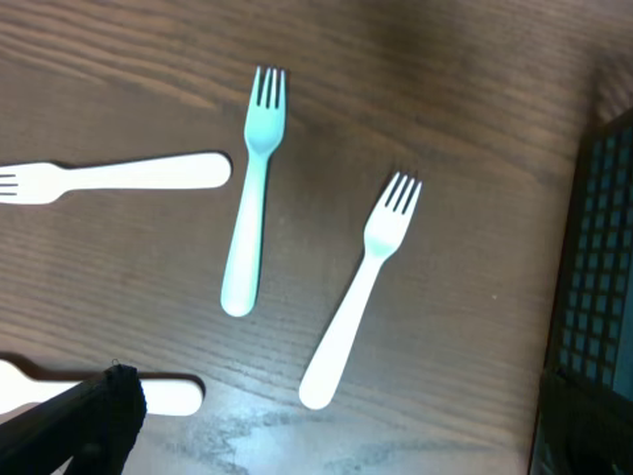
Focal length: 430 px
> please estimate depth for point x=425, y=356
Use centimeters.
28.1
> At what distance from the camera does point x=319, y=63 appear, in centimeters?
29.0
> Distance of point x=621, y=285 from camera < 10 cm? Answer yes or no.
no
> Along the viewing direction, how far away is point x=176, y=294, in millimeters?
284
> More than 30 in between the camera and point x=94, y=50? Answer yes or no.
no
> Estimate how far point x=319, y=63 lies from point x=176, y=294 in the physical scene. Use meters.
0.181
